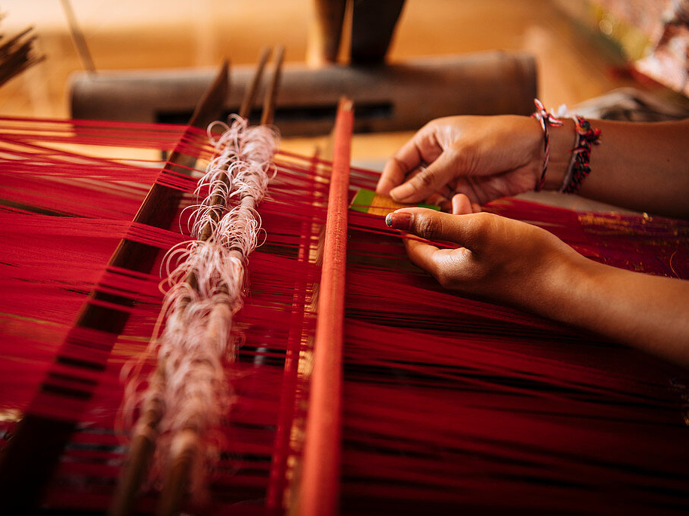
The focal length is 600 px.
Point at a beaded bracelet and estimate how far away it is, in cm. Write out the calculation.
Pixel: (544, 123)
Opposite edges: (540, 191), (541, 102)
Size in the image = √((541 - 540)² + (191 - 102)²) = 89 px
True size ≈ 5.8 cm
Distance = focal length · true size / size in the image = 600 · 5.8 / 89 = 39.1 cm
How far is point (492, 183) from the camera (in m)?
0.41
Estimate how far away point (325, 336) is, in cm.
26.4
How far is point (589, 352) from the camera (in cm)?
31.6
